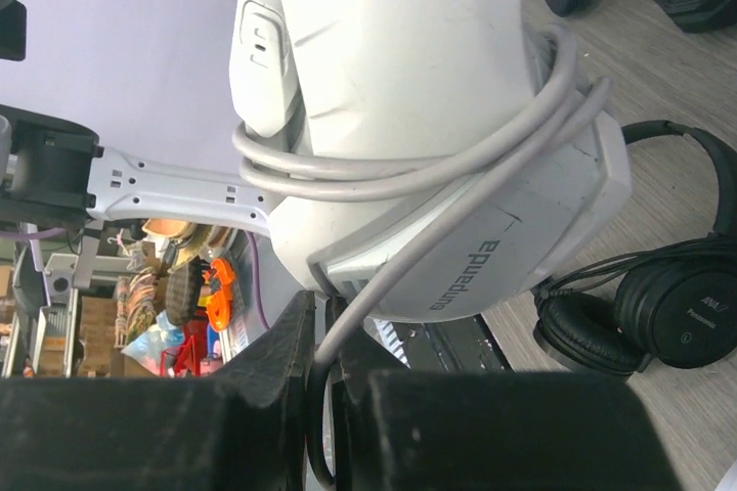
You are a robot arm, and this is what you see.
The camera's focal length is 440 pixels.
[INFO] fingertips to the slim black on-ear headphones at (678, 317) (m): 0.233
